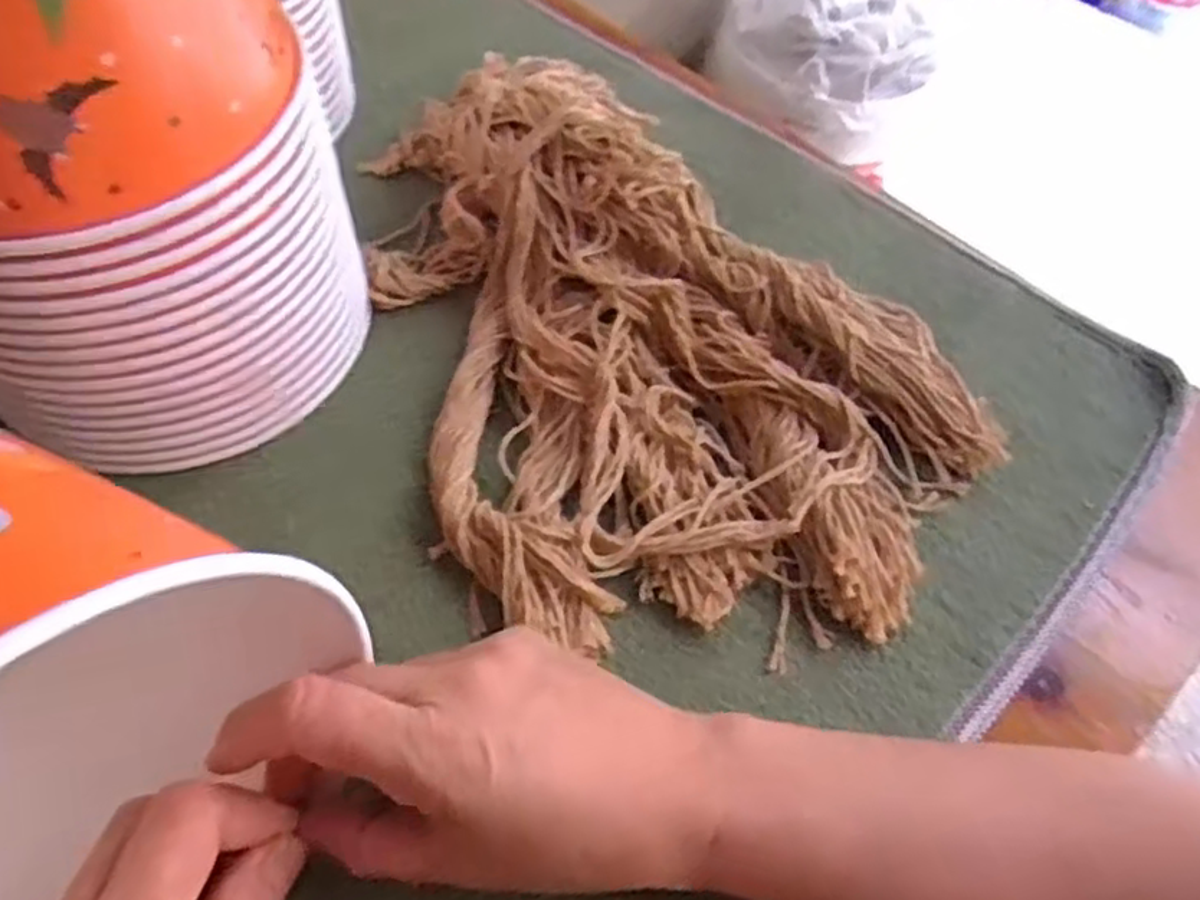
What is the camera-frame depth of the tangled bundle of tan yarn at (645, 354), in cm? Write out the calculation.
Edges: (429, 442), (1005, 442)
Real span across the view ≈ 25.5 cm
Span in pixels = 1005 - 429 = 576 px
Focal length ≈ 880 px
Distance from the camera = focal length × real span / span in pixels = 880 × 25.5 / 576 = 39.0 cm
